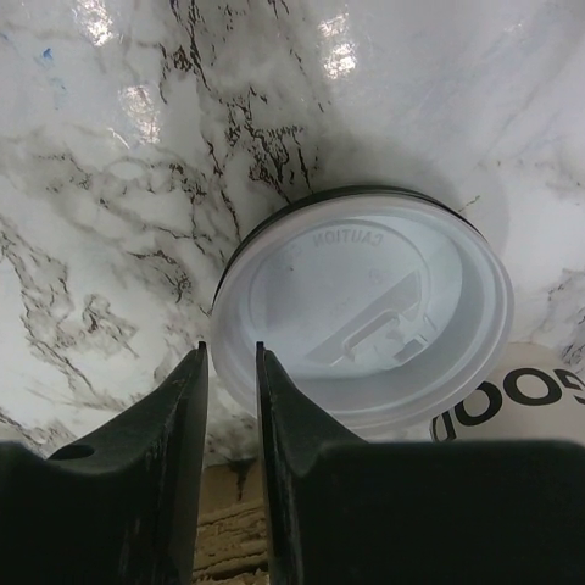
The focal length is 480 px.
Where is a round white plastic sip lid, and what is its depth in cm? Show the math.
Pixel: (378, 297)
Endpoints: (223, 277), (504, 341)
Size in pixels = √((504 − 223)² + (341 − 277)²) = 288 px
Physical size ≈ 9.6 cm
Depth = focal length × physical size ÷ size in pixels = 480 × 9.6 ÷ 288 = 16.0 cm
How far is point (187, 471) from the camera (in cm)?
9.1
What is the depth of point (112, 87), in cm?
12.3
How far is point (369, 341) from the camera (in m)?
0.174
